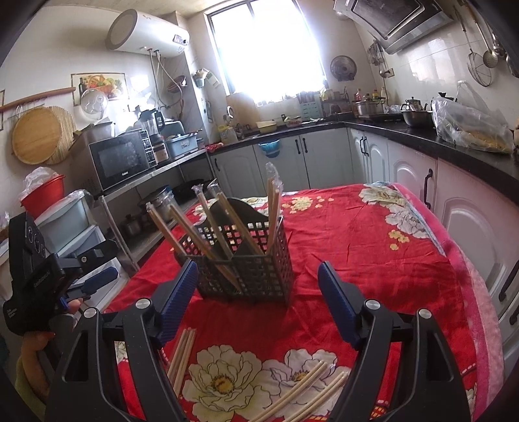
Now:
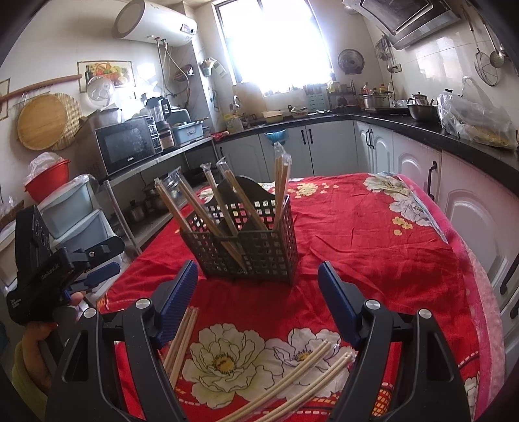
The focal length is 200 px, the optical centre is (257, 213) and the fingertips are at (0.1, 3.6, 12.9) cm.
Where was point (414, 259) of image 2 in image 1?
[411, 275]
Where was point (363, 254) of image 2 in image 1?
[359, 272]
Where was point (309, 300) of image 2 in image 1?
[305, 321]
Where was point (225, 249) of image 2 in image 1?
[219, 271]
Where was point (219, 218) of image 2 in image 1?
[212, 239]
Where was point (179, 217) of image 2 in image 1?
[172, 240]
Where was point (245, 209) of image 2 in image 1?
[238, 231]
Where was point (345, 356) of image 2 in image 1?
[341, 375]
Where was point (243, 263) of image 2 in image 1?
[238, 284]
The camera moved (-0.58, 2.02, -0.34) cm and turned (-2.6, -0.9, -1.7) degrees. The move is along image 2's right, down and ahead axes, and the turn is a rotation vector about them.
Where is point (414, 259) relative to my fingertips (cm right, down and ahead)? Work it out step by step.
In image 1: (411, 275)
Lens distortion: too large to triangulate
Depth by eye ≈ 23.0 cm
Right of the camera ≈ 24.1 cm
Down from the camera ≈ 7.1 cm
From the fingertips = (right, down, depth) - fingertips = (24.1, 7.1, 23.0) - (0.1, 3.6, 12.9) = (24.0, 3.5, 10.1) cm
Between the fingers? no
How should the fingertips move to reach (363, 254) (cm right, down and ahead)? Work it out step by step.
In image 1: (359, 272)
Lens distortion: too large to triangulate
Depth by eye ≈ 28.6 cm
Right of the camera ≈ 17.1 cm
Down from the camera ≈ 6.7 cm
From the fingertips = (right, down, depth) - fingertips = (17.1, 6.7, 28.6) - (0.1, 3.6, 12.9) = (17.0, 3.1, 15.7) cm
Between the fingers? no
